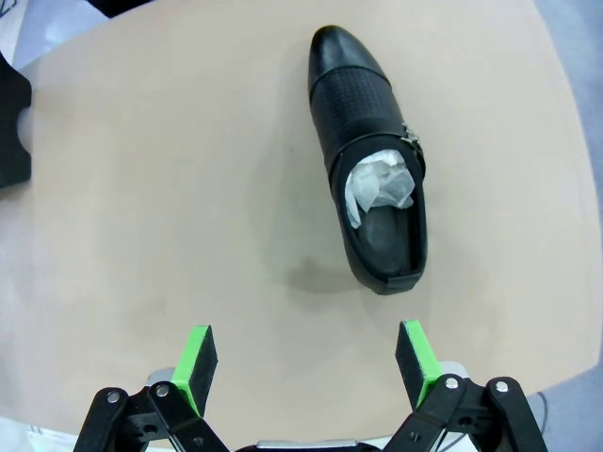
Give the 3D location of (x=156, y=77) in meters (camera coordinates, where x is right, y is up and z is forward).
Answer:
(-0.174, 0.187, 0.359)

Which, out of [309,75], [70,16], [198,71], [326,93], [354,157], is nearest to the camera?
[354,157]

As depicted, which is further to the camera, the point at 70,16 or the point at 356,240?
the point at 70,16

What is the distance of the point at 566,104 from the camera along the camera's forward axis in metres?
0.323

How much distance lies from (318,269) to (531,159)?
10.97 inches

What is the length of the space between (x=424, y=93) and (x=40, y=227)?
515mm

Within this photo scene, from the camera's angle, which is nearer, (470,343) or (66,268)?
(470,343)

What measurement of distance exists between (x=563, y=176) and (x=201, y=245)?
434 millimetres

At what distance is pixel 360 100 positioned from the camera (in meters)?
0.280

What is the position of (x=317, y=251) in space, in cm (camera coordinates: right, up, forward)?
(1.6, -1.9, 34.7)

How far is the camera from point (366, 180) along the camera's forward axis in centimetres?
27.9

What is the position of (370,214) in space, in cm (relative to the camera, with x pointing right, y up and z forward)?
(6.2, 1.7, 30.3)

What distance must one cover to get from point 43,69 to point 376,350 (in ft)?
1.992

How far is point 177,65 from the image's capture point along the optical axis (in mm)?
357

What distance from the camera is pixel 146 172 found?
1.181 ft

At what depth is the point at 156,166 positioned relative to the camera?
1.177ft

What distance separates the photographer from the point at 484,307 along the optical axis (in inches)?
13.18

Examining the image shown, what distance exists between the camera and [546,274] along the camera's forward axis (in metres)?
0.328

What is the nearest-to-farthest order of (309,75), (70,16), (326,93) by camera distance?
1. (326,93)
2. (309,75)
3. (70,16)

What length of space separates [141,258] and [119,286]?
0.049 meters

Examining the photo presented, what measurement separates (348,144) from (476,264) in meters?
0.198

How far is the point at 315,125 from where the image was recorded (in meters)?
0.348

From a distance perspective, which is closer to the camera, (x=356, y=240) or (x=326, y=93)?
(x=356, y=240)
